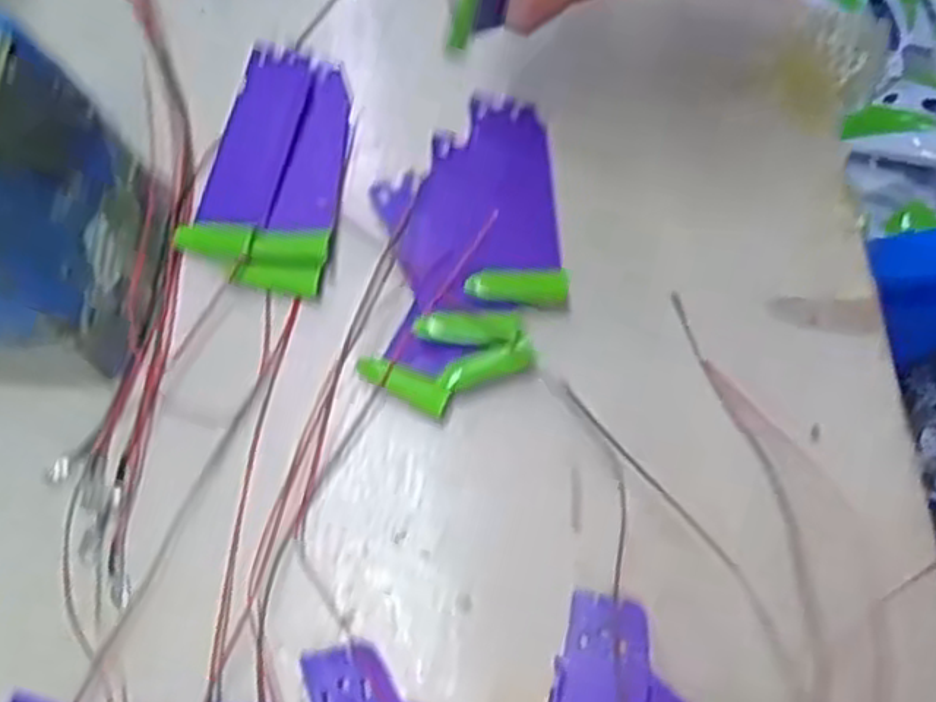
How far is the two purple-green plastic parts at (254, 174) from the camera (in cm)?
32.0
